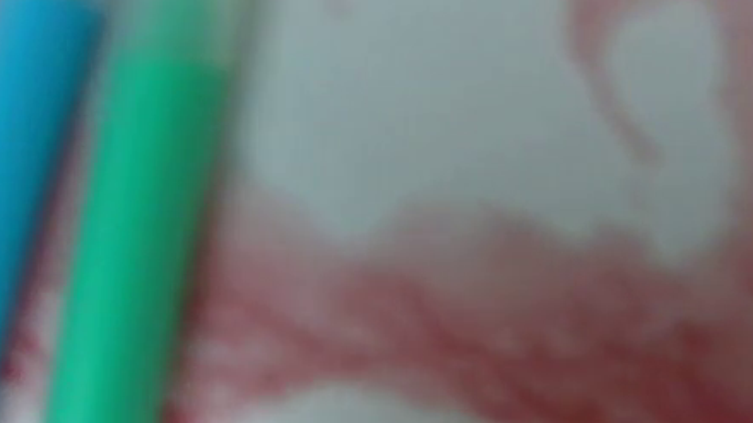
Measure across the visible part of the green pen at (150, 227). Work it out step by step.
Physical size ≈ 1.5 cm
Endpoints: (81, 215), (199, 236)
Apparent size = sqrt((199 - 81)^2 + (236 - 215)^2) = 120 px
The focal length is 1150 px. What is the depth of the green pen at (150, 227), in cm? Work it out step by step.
Depth = focal length * physical size / apparent size = 1150 * 1.5 / 120 = 14.4 cm
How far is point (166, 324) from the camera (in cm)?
14.3
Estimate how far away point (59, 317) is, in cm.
15.2
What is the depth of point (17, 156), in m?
0.144
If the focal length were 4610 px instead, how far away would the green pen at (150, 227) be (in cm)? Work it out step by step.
Depth = focal length * physical size / apparent size = 4610 * 1.5 / 120 = 57.6 cm
